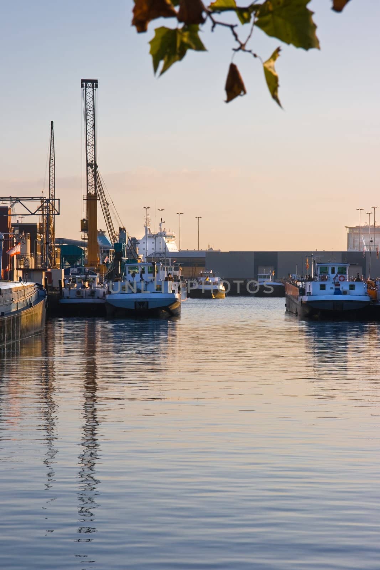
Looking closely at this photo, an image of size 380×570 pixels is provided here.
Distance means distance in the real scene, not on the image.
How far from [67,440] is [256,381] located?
28532 millimetres

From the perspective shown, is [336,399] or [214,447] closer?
[214,447]

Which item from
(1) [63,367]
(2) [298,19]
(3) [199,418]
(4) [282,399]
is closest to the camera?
(2) [298,19]

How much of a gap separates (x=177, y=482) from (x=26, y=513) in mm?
4987

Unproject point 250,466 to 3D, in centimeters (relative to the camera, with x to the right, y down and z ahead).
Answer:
(126, 380, 3453)

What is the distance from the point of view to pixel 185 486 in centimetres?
3098

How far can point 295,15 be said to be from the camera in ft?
23.8

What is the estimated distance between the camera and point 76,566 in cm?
2239

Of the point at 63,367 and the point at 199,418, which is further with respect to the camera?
the point at 63,367

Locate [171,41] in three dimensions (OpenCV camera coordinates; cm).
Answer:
(-8, -111, 752)

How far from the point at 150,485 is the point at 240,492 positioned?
1907 millimetres

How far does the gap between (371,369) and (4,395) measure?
26.4 metres

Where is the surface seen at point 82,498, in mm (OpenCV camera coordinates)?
(-1921, 3801, 29375)

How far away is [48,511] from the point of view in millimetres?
27609

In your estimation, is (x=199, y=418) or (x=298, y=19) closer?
(x=298, y=19)

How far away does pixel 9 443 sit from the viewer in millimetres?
39969

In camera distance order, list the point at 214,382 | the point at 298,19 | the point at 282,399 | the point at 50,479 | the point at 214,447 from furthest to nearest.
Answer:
the point at 214,382
the point at 282,399
the point at 214,447
the point at 50,479
the point at 298,19

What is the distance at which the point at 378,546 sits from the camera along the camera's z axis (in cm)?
2423

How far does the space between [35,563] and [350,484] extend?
10587 millimetres

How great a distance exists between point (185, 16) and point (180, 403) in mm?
47711

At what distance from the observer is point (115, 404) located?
5359 centimetres

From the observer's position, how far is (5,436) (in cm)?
4200

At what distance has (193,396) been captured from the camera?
58000 millimetres
